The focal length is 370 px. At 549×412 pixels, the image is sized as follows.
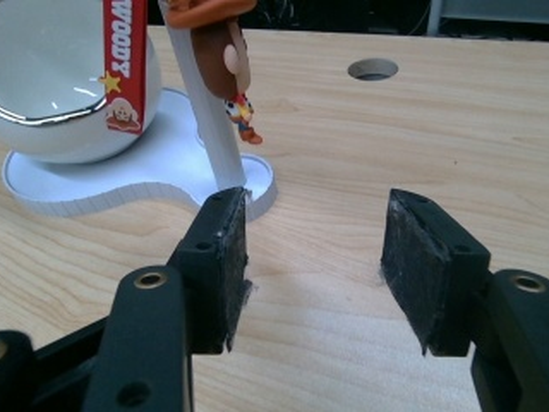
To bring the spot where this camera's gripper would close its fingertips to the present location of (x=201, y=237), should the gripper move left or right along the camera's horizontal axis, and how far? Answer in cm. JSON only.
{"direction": "left", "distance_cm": 2.8}

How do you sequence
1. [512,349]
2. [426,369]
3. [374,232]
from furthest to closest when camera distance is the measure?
[374,232], [426,369], [512,349]

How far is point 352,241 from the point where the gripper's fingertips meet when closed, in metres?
0.12

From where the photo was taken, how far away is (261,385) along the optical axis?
0.17 metres

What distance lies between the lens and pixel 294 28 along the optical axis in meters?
1.79

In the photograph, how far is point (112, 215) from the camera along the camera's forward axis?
0.27m

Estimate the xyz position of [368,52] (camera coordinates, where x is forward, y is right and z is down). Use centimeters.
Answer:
(40.0, 10.2, -16.7)

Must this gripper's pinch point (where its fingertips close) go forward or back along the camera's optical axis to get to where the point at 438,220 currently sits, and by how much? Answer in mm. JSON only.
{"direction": "back", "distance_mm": 28}

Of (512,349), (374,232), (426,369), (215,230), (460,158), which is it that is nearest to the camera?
(512,349)

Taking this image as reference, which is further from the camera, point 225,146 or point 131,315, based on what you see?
point 225,146

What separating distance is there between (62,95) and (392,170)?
0.902 ft

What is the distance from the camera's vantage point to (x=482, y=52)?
1.199 feet

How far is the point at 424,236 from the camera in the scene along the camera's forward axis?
0.08 metres

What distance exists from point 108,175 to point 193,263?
237 mm

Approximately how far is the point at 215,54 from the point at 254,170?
0.11m

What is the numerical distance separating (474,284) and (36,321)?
0.763 ft

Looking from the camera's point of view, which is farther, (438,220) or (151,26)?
(151,26)

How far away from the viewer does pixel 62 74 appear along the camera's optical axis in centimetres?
31.5

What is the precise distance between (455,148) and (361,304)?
14.8cm

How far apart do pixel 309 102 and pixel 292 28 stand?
162.8 cm

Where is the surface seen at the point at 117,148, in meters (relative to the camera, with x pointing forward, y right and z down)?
(0.287, -0.119, -0.044)

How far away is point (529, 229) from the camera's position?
0.21 m

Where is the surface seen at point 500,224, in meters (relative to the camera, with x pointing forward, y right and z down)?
(0.214, 0.133, 0.011)

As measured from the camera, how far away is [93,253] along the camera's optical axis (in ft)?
0.81

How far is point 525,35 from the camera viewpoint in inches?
63.67

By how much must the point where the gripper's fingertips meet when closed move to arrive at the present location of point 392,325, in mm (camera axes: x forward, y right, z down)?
(70, 46, 52)

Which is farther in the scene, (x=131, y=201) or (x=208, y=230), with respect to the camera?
(x=131, y=201)
